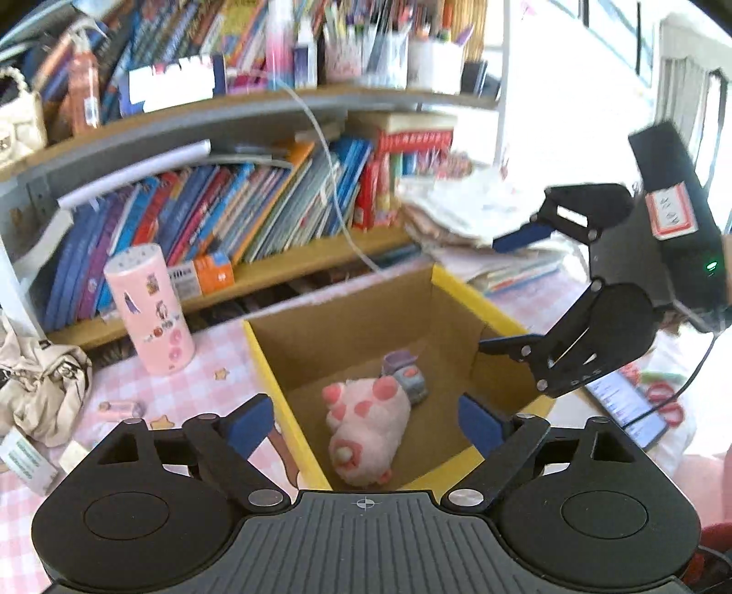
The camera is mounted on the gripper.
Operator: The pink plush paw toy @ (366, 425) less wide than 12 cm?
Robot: yes
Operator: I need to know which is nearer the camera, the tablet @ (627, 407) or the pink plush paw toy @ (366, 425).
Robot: the pink plush paw toy
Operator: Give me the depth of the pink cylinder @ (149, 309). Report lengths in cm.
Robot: 35.2 cm
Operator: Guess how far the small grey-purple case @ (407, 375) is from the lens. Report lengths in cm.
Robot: 37.3 cm
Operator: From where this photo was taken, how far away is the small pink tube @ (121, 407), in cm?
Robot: 34.2 cm
